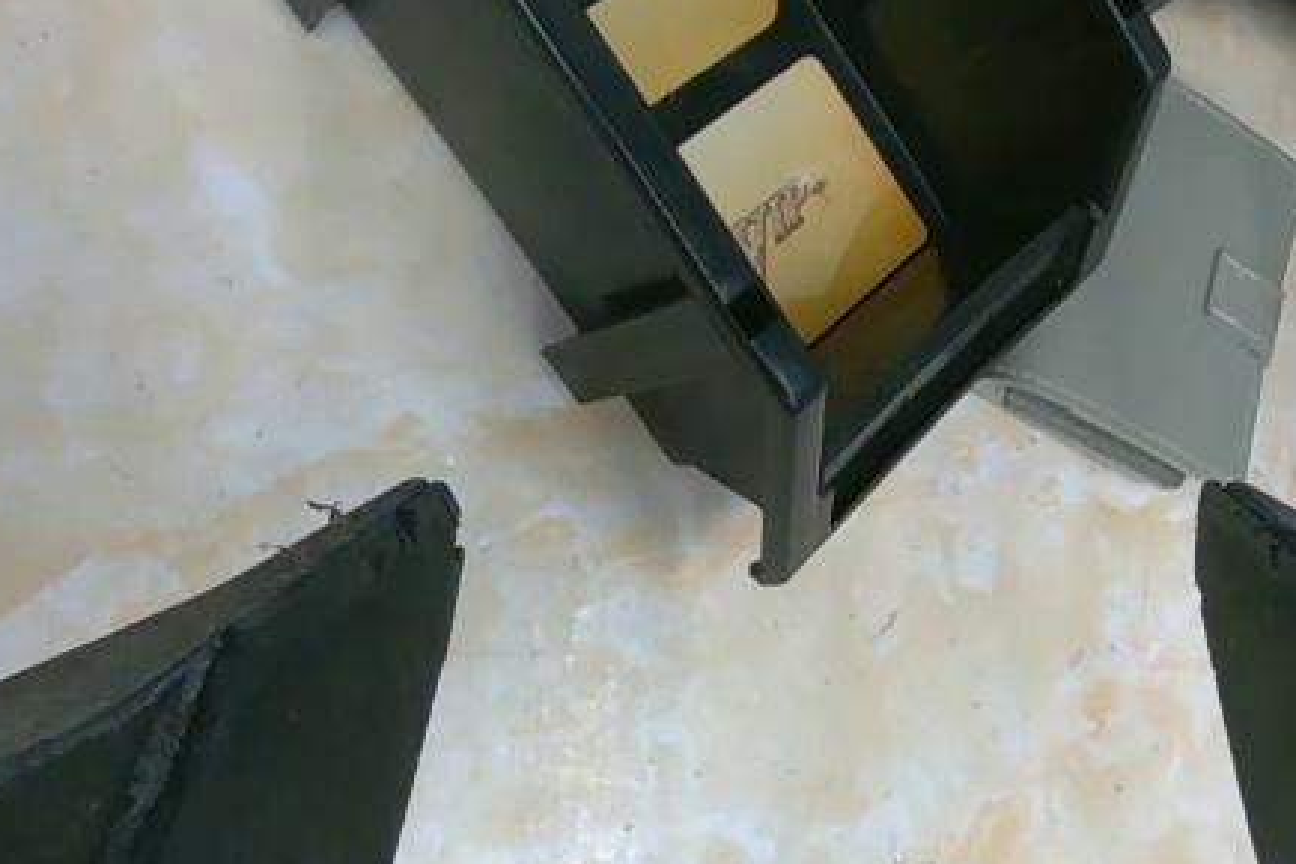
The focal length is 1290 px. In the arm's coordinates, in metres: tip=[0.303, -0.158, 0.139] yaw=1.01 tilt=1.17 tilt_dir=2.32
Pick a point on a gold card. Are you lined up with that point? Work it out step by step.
Gold card: pixel (788, 165)
Going straight down, the gripper lands at: (490, 567)
Gap right in the picture ≈ 0.063 m
Gap up in the picture ≈ 0.095 m
Picture right, in the arm's axes = (cos(yaw), sin(yaw)) = (cos(1.01), sin(1.01)) = (0.532, 0.847)
Picture up, in the arm's axes = (-sin(yaw), cos(yaw)) = (-0.847, 0.532)
Move = gap right × picture right + gap up × picture up = 0.063 × (0.532, 0.847) + 0.095 × (-0.847, 0.532) = (-0.047, 0.104) m
Target = tip + move = (0.303, -0.158) + (-0.047, 0.104) = (0.256, -0.054) m
Length of the move = √((-0.047)² + 0.104²) = 0.114 m
Lined up (within 0.02 m)? 0.114 ≥ 0.02, so no
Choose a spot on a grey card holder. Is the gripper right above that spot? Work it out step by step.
Grey card holder: pixel (1130, 379)
Going straight down, the gripper lands at: (490, 567)
Gap right in the picture ≈ 0.155 m
Gap up in the picture ≈ 0.052 m
Picture right, in the arm's axes = (cos(yaw), sin(yaw)) = (cos(1.01), sin(1.01)) = (0.532, 0.847)
Picture up, in the arm's axes = (-sin(yaw), cos(yaw)) = (-0.847, 0.532)
Move = gap right × picture right + gap up × picture up = 0.155 × (0.532, 0.847) + 0.052 × (-0.847, 0.532) = (0.038, 0.159) m
Target = tip + move = (0.303, -0.158) + (0.038, 0.159) = (0.341, 0.001) m
Length of the move = √(0.038² + 0.159²) = 0.163 m
Lined up (within 0.02 m)? 0.163 ≥ 0.02, so no
